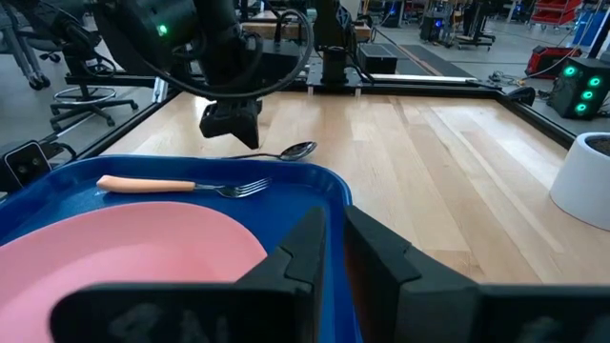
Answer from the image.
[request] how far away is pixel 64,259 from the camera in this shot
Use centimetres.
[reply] around 22.9 centimetres
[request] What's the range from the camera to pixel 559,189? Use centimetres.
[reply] around 35.7 centimetres
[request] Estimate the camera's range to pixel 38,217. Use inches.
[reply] around 12.1 inches
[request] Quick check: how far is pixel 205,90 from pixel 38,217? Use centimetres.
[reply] around 21.5 centimetres
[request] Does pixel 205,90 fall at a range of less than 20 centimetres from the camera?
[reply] no
